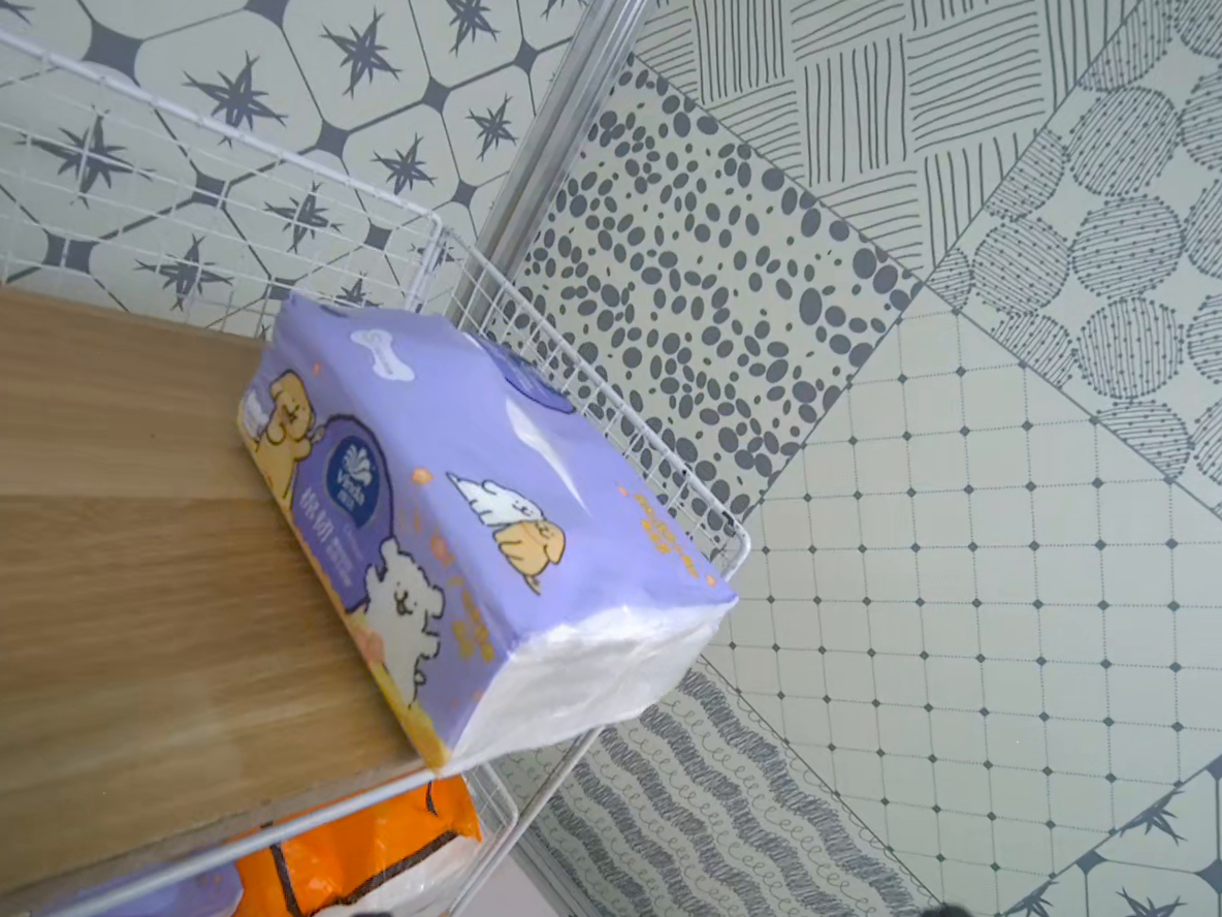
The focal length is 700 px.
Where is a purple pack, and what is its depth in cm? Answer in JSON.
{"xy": [527, 595], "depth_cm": 15.9}
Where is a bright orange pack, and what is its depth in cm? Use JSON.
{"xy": [328, 866], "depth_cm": 24.8}
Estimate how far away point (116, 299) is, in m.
0.449
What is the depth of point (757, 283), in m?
0.570
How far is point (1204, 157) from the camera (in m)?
0.428
